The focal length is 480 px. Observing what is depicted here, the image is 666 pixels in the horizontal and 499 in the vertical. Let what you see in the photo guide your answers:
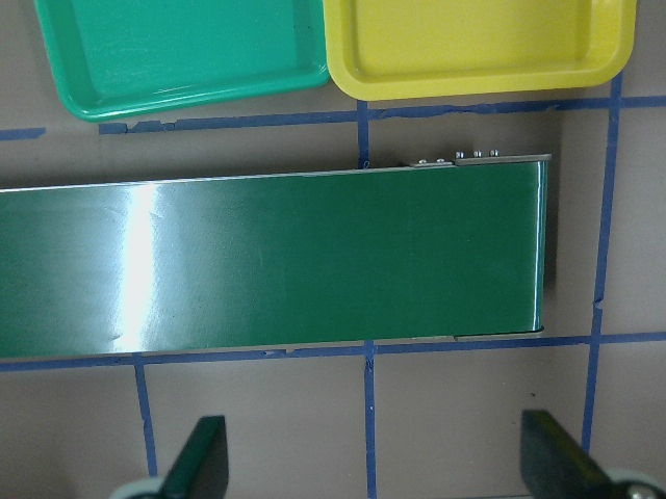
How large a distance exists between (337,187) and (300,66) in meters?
0.127

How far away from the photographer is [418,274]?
420 mm

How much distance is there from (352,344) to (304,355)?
0.052 metres

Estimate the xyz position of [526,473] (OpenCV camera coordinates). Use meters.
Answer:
(0.056, 0.066, 0.142)

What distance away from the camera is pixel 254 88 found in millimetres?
424

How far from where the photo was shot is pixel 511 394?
528 mm

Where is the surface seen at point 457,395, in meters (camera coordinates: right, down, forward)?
(0.133, 0.159, 0.528)

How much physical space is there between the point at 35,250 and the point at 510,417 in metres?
0.502

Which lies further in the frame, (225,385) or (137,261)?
(225,385)

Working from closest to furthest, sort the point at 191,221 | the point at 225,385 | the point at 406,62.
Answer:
1. the point at 191,221
2. the point at 406,62
3. the point at 225,385

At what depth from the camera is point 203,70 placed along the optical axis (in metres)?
0.442

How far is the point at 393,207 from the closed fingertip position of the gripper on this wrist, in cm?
26.5

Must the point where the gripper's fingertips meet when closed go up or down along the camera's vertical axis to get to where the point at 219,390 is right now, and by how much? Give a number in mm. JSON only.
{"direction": "down", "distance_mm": 95}

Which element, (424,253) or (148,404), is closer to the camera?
(424,253)

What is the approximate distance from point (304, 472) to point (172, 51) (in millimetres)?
463

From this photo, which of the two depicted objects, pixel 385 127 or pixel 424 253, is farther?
pixel 385 127

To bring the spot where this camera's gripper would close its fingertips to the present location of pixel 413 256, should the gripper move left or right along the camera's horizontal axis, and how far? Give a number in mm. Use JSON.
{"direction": "right", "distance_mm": 56}

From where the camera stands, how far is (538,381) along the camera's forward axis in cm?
52.4

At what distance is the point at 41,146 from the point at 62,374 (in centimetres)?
24.2

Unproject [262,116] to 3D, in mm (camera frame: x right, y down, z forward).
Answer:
(-68, -125, 454)

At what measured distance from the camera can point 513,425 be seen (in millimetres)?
537

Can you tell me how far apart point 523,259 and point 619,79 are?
196 millimetres

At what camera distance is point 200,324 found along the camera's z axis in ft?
1.416

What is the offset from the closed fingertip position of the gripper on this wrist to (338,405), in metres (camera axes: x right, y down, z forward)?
(-0.008, 0.114, 0.370)

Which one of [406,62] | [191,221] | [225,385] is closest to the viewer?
[191,221]

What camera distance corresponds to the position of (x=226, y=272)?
1.379 ft

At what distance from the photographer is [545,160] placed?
0.397 m
